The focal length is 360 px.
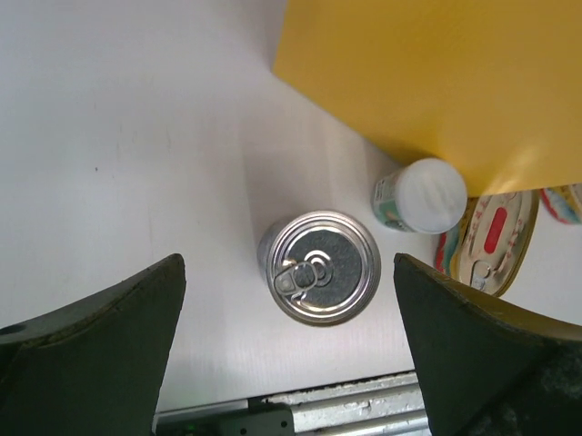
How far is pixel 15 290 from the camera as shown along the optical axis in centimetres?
32.5

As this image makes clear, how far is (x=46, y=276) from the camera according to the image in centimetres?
32.9

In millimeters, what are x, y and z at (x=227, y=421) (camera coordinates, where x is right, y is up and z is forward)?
(-65, -200, 345)

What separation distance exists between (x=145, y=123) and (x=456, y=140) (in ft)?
0.933

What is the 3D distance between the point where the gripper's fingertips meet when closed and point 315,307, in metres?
0.116

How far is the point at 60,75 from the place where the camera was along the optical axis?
1.101 ft

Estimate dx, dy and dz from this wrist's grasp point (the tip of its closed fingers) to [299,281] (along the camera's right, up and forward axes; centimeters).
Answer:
(0.6, -2.7, 10.7)

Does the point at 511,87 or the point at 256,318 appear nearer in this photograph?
the point at 511,87

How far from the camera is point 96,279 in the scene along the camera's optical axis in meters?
0.335

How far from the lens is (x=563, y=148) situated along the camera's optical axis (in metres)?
0.223

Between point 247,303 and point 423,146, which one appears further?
point 247,303

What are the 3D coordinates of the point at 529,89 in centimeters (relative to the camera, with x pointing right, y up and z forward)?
(13.3, 7.3, 19.7)

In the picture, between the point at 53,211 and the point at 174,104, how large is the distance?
0.154 metres

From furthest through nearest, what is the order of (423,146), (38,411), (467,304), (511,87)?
(423,146) → (511,87) → (467,304) → (38,411)

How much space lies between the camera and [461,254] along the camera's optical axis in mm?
348

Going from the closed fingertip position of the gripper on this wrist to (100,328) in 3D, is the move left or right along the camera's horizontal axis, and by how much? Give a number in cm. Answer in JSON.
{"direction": "left", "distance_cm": 4.4}

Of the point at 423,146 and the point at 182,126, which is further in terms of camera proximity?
the point at 182,126

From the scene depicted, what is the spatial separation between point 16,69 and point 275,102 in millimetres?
245

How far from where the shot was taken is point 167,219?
34.7 centimetres

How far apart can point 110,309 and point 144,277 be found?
1.01 inches

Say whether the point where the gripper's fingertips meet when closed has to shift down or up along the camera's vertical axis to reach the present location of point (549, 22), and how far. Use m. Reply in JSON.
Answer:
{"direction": "up", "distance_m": 0.107}

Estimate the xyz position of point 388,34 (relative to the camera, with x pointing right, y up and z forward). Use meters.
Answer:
(0.060, 0.116, 0.221)

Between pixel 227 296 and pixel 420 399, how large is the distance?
0.777 feet

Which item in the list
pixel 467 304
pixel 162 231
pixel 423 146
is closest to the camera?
pixel 467 304

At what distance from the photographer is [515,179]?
0.934ft

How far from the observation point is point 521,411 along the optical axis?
0.069 metres

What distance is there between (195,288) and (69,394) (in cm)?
28.3
